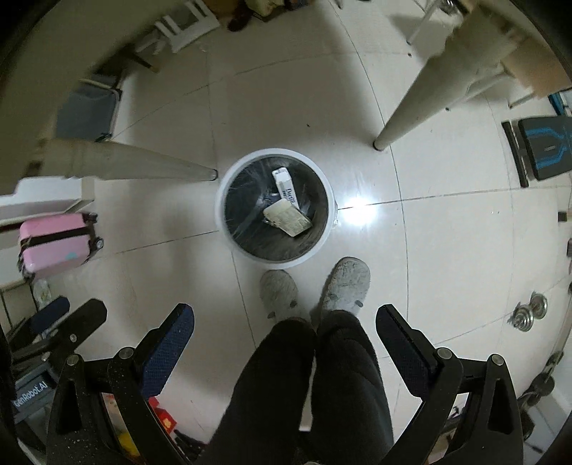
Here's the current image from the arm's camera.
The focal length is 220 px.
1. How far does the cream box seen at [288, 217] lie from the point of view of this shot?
530 mm
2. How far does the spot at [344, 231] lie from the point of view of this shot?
655 mm
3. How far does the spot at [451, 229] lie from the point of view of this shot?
590 mm
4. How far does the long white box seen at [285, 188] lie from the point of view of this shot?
479 mm
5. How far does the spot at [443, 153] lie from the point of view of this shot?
553 mm
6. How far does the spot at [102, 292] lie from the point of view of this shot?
907 mm
